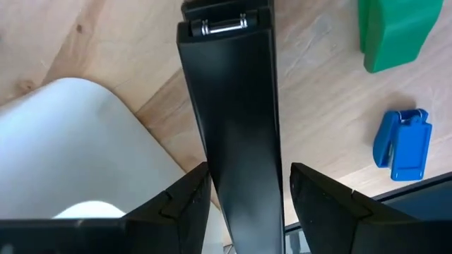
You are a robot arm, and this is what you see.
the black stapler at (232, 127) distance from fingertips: 35 mm
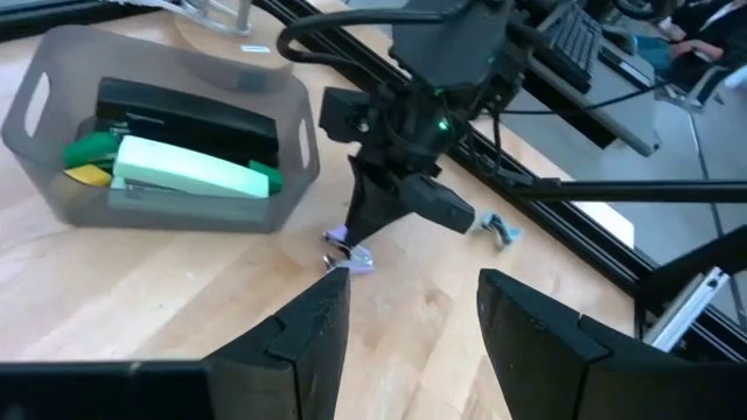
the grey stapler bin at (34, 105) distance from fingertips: 306 mm
